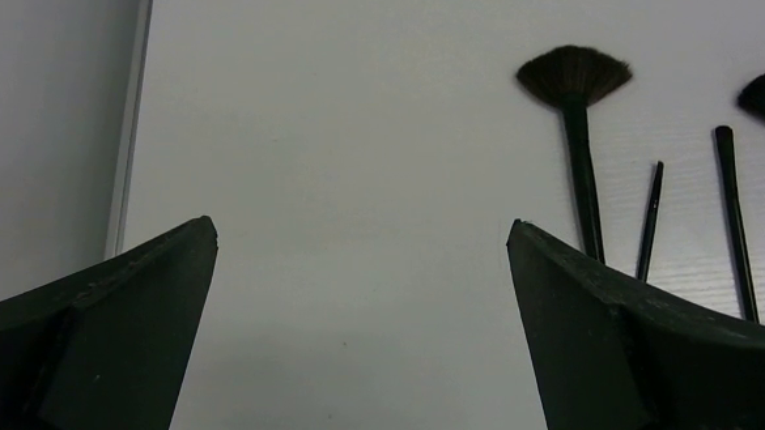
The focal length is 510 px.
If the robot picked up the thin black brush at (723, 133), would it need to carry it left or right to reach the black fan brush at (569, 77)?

Left.

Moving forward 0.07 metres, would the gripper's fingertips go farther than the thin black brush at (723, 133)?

No.

